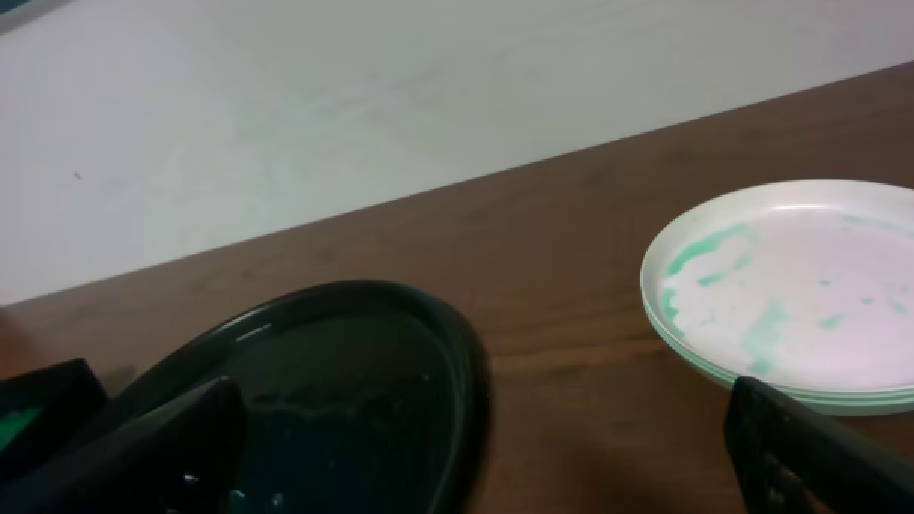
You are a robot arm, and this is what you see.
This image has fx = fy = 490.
- Still short of the top plate located at [803, 272] after the jaws advance 40 cm straight ahead? Write 1 for yes and 0 for no.
- 0
- Camera view: the top plate located at [803, 272] left or right of the gripper?
- right
